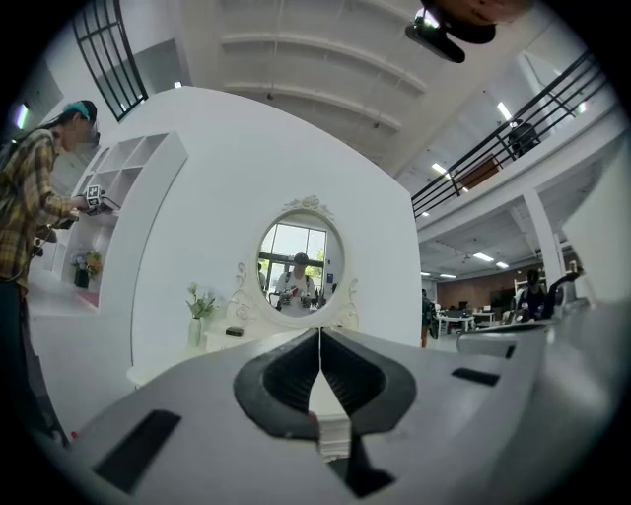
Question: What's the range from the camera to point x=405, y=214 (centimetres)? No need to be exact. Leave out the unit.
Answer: 110

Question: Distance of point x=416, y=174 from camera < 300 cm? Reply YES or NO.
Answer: NO

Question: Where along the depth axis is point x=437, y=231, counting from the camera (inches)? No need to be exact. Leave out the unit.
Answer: 91

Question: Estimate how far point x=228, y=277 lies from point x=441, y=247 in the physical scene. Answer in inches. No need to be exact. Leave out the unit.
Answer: 157

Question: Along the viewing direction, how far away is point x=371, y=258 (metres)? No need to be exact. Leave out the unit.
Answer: 0.86

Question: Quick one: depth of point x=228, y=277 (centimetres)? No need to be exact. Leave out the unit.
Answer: 64

